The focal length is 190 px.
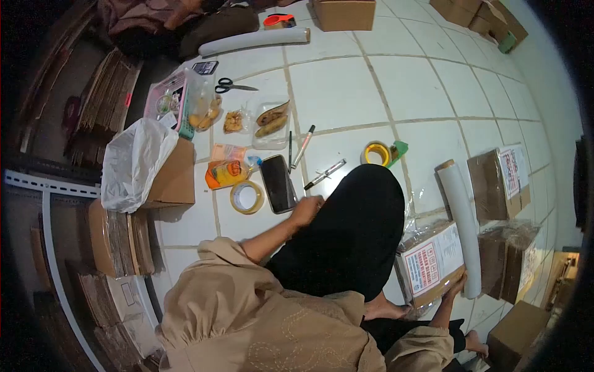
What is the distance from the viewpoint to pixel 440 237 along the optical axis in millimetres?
398

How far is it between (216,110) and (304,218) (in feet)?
1.640

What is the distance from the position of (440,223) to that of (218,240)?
0.588m

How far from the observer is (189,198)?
564mm

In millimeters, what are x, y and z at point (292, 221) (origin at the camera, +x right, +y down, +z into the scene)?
(-12, 82, 426)

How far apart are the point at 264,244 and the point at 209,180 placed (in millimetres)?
317

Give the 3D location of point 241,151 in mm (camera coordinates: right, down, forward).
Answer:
(-184, -106, 594)

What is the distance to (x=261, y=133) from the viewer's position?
0.579 meters

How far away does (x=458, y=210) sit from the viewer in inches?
16.81

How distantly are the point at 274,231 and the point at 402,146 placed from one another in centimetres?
41.2

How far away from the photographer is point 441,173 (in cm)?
47.0

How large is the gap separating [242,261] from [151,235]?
2.036ft

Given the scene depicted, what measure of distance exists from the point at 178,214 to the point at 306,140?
1.762 feet

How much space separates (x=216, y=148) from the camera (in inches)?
24.26

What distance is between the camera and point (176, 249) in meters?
0.591

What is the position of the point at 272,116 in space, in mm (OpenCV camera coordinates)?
(-78, -211, 562)

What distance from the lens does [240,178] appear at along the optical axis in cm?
55.2

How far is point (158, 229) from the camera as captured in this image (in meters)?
0.610
